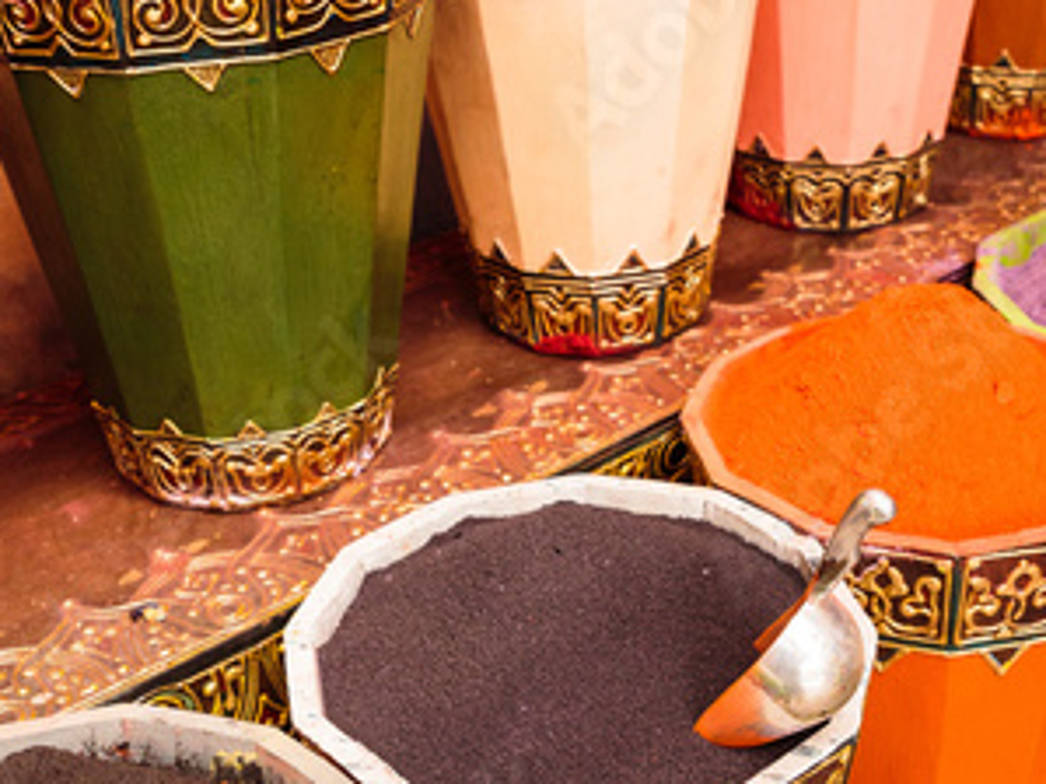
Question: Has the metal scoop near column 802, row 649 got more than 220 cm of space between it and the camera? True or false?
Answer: false

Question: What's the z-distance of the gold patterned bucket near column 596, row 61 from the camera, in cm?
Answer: 139 cm

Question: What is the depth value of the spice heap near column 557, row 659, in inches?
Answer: 46 in

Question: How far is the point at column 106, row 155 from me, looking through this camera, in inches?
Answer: 47 in

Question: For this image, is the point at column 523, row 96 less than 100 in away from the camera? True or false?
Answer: true

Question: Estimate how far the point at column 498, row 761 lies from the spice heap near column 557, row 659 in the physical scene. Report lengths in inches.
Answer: 3 in

